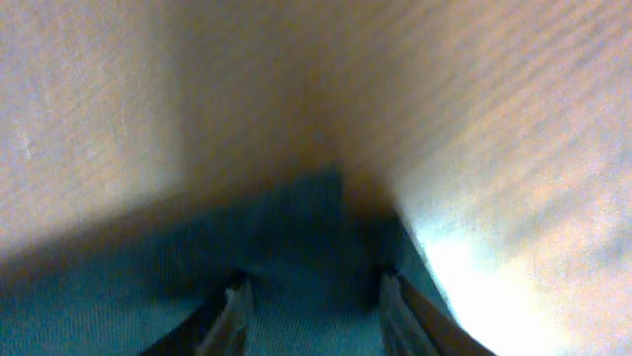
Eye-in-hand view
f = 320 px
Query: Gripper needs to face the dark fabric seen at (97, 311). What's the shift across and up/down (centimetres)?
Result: 7.1 left; 1.2 down
